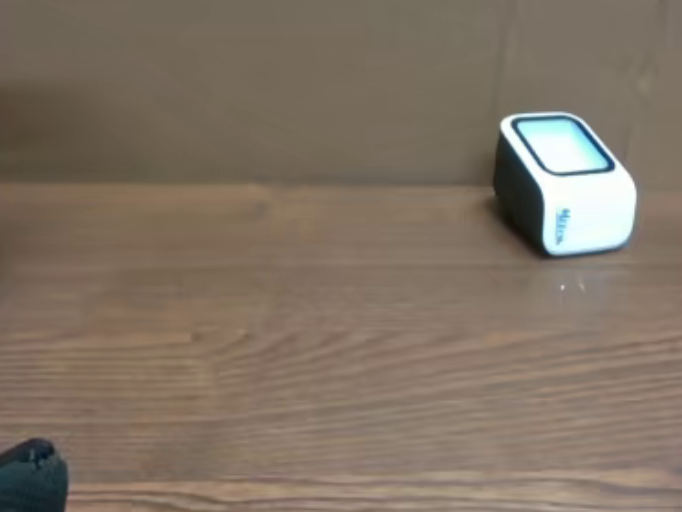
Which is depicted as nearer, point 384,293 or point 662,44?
point 384,293

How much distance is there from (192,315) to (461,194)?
0.309 meters

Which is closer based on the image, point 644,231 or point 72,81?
point 644,231

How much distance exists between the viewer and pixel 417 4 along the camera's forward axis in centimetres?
54.4

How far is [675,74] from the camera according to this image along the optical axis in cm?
57.1

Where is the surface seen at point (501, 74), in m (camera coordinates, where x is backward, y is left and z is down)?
(-0.574, -0.157, -0.177)

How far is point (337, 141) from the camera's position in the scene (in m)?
0.613

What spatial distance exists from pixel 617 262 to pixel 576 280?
54mm

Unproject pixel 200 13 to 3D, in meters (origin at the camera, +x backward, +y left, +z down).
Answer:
(-0.555, 0.129, -0.223)

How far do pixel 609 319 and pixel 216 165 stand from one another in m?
0.412

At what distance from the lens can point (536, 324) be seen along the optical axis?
406 mm

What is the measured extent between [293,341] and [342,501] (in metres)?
0.129

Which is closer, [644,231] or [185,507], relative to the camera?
[185,507]

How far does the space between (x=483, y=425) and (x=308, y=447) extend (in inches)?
3.83

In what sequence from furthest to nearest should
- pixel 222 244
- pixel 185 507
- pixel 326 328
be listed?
pixel 222 244, pixel 326 328, pixel 185 507

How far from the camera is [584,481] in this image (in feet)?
0.955

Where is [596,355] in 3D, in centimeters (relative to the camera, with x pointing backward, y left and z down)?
(-37.8, -16.7, 6.5)

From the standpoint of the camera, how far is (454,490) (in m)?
0.287

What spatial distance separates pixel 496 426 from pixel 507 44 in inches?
15.18

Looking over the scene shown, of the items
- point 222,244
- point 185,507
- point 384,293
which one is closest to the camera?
point 185,507

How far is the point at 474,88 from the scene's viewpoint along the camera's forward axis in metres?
0.582

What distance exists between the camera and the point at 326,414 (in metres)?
0.333

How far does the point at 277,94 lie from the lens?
1.938 ft
